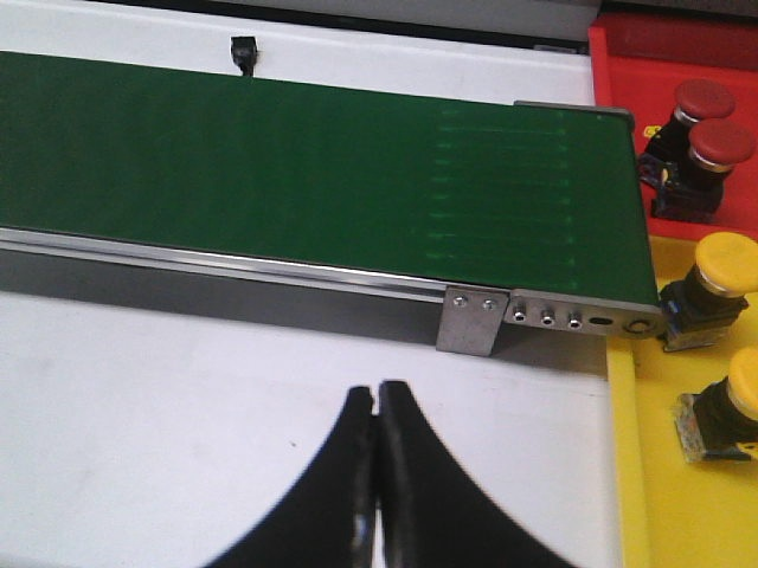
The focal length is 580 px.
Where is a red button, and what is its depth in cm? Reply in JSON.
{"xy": [701, 97], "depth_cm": 37.3}
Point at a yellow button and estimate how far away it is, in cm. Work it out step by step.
Pixel: (725, 255)
Opposite edges: (726, 232), (726, 295)
Size in the image = 295 - 232 = 63 px
Physical size ≈ 3.4 cm
Distance from the camera = focal length × physical size / size in the image = 580 × 3.4 / 63 = 31.3 cm
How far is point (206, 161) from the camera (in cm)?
34.9
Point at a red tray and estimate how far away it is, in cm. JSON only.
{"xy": [643, 53], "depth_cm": 51.0}
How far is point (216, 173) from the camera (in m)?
0.344
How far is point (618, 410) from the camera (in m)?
0.306
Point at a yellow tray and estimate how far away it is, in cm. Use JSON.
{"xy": [688, 514], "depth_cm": 30.2}
